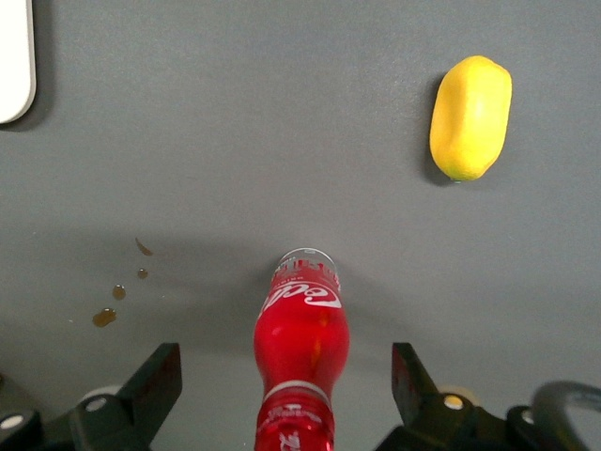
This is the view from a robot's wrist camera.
[request] Is the point at [339, 70] nearer than 58 cm to the camera or not? Answer yes or no.
[reply] yes
[request] What's the distance from my viewpoint to the point at [253, 119]? Roughly is fine.
[reply] ~28 cm
[request] The coke bottle @ [302, 361] and the point at [322, 307]: how much farther off is the second one? Roughly is fine.
[reply] ~3 cm
